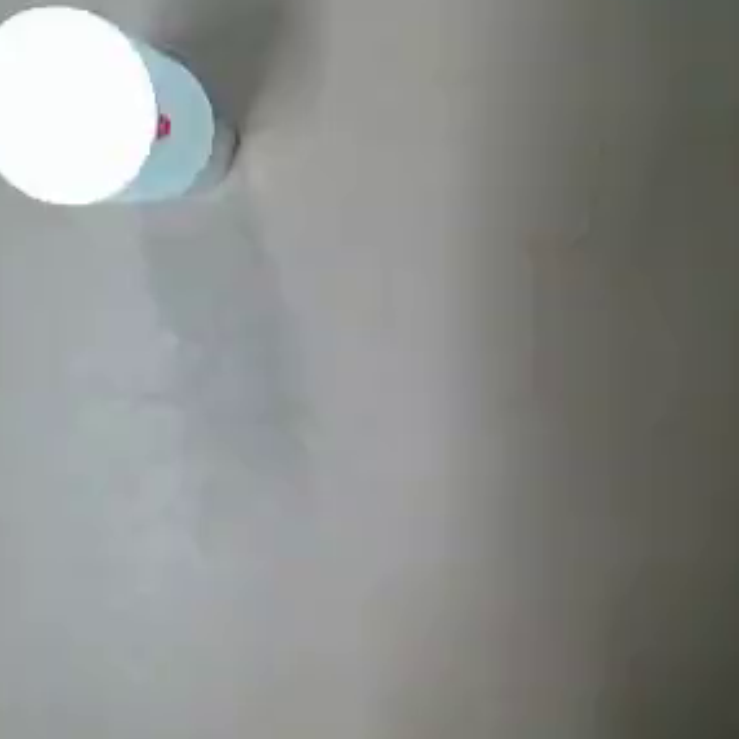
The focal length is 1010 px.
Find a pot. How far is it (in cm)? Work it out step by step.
Pixel: (76, 109)
Opposite edges: (50, 203), (140, 40)
Apparent size = √((140 − 50)² + (203 − 40)²) = 186 px
Real size ≈ 5.8 cm
Depth = focal length × real size ÷ apparent size = 1010 × 5.8 ÷ 186 = 31.5 cm
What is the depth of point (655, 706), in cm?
57.7
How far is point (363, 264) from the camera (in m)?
0.502
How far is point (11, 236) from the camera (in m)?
0.495
